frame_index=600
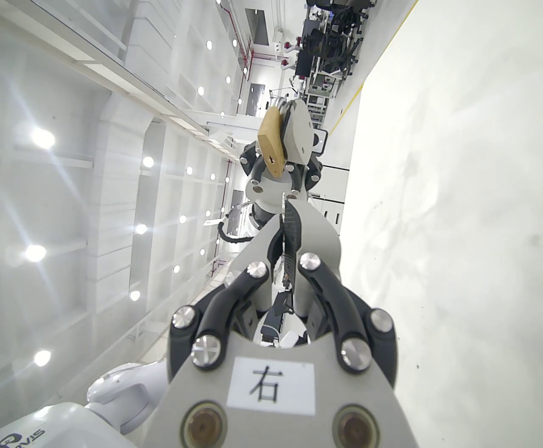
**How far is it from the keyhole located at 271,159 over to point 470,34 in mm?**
258

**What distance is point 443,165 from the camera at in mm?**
221

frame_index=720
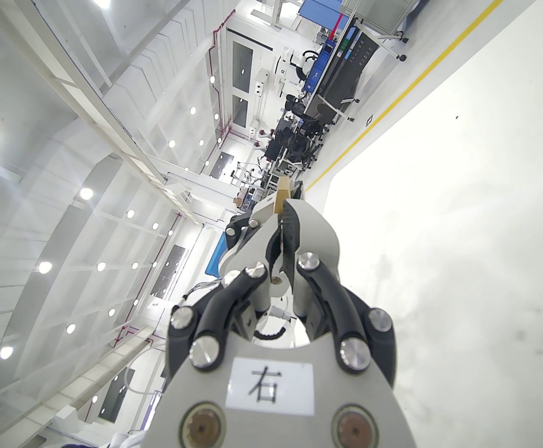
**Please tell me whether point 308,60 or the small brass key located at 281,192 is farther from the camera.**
point 308,60

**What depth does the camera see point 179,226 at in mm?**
6283

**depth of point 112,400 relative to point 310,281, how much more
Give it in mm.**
4021

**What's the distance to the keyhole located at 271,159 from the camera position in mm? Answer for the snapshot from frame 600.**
167

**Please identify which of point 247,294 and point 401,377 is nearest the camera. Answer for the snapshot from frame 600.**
point 247,294

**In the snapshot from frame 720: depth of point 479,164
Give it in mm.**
215

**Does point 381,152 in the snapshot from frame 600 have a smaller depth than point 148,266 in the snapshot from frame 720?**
Yes.

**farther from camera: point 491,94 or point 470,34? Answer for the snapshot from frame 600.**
point 470,34

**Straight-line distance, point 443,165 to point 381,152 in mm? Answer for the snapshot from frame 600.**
184

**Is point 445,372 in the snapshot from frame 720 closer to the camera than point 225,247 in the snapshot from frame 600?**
Yes.

